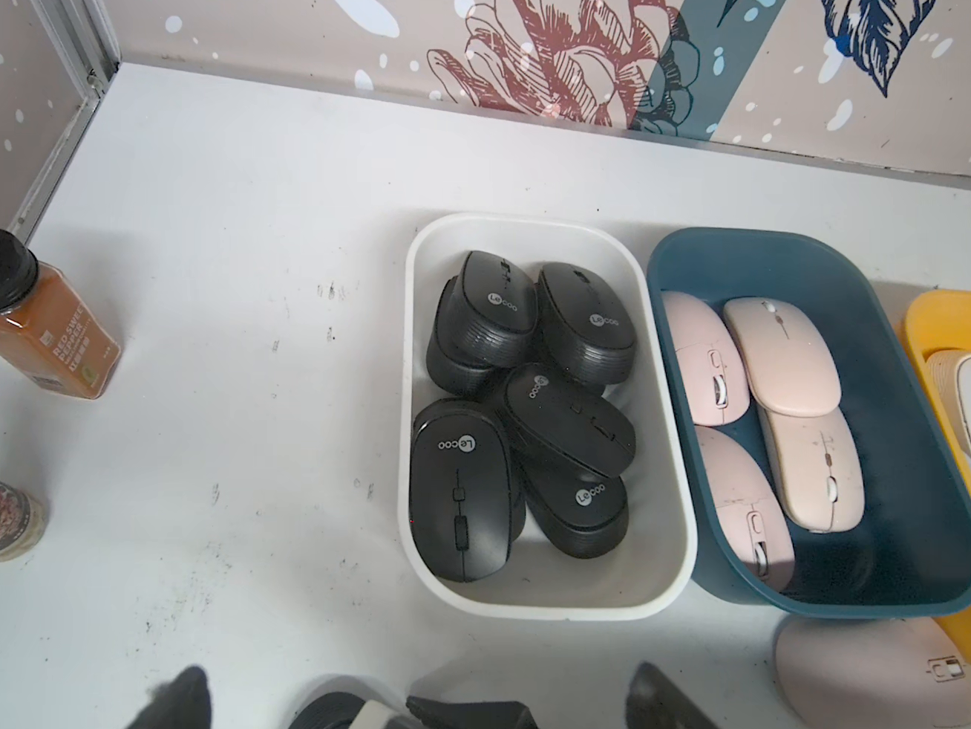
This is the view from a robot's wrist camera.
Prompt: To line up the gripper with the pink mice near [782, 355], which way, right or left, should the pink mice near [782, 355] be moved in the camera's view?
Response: left

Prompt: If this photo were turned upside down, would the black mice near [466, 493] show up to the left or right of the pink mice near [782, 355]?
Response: right

